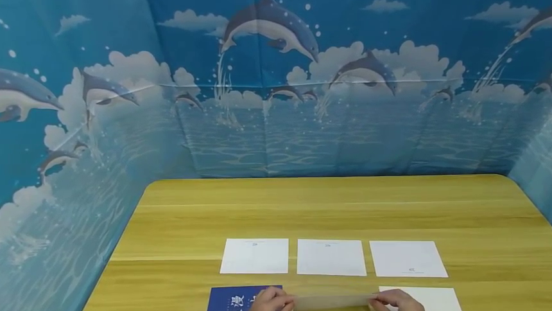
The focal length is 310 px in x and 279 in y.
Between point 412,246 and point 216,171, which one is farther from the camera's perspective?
point 216,171

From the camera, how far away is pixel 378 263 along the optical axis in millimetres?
627

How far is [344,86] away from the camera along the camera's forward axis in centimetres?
68.8

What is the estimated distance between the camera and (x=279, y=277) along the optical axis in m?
0.62

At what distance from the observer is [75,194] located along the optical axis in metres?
0.59

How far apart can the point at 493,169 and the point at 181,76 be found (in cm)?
86.2

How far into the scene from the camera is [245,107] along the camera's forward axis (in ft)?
2.35

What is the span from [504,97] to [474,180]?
266 millimetres

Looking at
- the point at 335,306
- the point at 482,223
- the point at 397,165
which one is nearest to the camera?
the point at 335,306

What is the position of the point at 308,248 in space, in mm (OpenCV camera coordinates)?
(72, 231, 669)

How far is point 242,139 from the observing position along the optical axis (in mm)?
785

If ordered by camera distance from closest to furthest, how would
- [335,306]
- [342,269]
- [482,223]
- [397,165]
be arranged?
[335,306]
[342,269]
[482,223]
[397,165]

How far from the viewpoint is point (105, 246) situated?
671mm

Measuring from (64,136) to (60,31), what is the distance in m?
0.19

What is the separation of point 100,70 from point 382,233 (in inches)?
28.16

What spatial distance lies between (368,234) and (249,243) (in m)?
0.28

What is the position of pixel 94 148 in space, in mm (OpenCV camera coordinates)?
(-361, -15, 622)

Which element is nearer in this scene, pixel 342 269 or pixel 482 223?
pixel 342 269

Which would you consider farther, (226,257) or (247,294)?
(226,257)

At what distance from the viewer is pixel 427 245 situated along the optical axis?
65.8 cm

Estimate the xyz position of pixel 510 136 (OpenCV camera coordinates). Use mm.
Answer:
(602, -53, 766)

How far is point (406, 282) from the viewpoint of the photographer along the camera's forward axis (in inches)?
23.26

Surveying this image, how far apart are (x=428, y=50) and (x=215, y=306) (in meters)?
0.70
